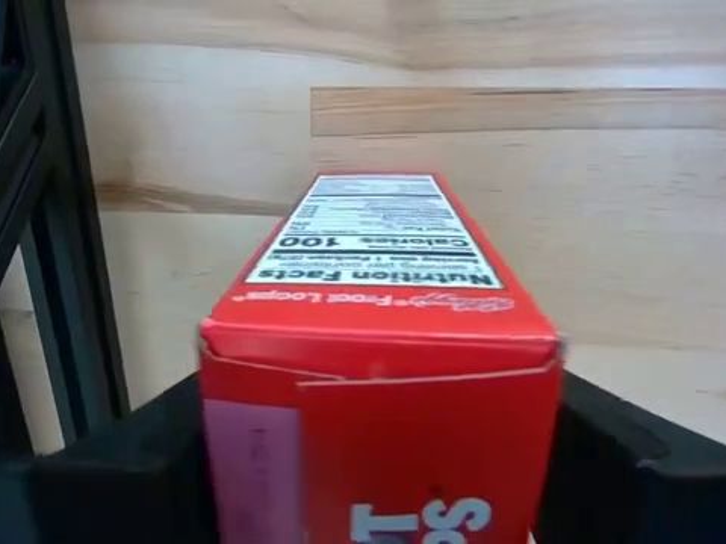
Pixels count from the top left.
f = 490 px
Operator: Tell me the distance between the camera and point x=3, y=215. Answer in inches.
Robot: 5.5
Operator: distance from point x=263, y=191 to point x=397, y=313 in inches?
Robot: 5.2
Operator: 10 in: is point x=37, y=216 farther than that from the camera? Yes or no?
Robot: no
Operator: how far between point x=3, y=215 and point x=406, y=92
Answer in inches.
Robot: 5.2
